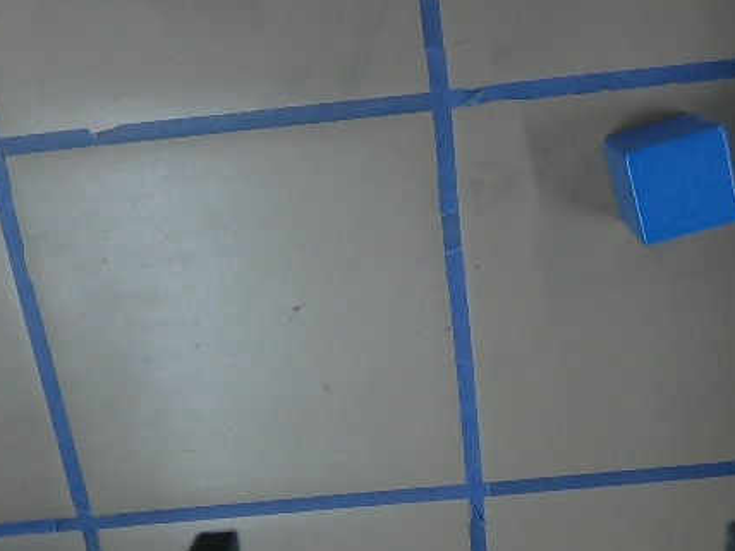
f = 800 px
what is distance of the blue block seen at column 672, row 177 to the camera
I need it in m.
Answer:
Around 0.383 m.
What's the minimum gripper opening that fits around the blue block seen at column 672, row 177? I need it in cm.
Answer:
Best guess: 6.1 cm.
